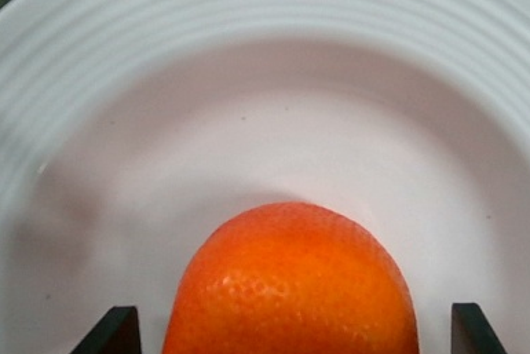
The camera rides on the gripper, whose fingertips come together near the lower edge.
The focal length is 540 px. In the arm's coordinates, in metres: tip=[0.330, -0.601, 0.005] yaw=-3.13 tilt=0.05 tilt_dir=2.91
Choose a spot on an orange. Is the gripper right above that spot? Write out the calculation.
Orange: at (289, 335)
Where the gripper would land: (298, 340)
Gap right in the picture ≈ 0.000 m
Gap up in the picture ≈ 0.021 m
Picture right, in the arm's axes = (cos(yaw), sin(yaw)) = (cos(-3.13), sin(-3.13)) = (-1.000, -0.012)
Picture up, in the arm's axes = (-sin(yaw), cos(yaw)) = (0.012, -1.000)
Move = gap right * picture right + gap up * picture up = 0.000 * (-1.000, -0.012) + 0.021 * (0.012, -1.000) = (0.000, -0.021) m
New position = tip + move = (0.330, -0.601) + (0.000, -0.021) = (0.330, -0.622) m
Length of the move = sqrt(0.000^2 + (-0.021)^2) = 0.021 m
Lined up (within 0.02 m)? 0.021 >= 0.02, so no
